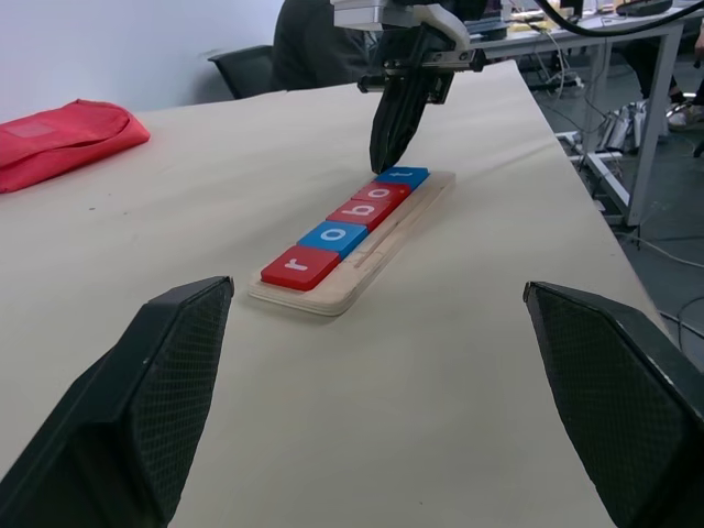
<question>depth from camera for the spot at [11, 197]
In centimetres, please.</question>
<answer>Roughly 47.7 cm.</answer>
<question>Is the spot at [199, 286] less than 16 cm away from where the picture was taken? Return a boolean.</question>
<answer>True</answer>
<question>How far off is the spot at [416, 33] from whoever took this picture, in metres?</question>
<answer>0.278 m.</answer>
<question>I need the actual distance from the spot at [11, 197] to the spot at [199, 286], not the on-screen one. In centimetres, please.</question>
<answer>That's roughly 53.0 cm.</answer>
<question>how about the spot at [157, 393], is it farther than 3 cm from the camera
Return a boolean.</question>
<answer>True</answer>
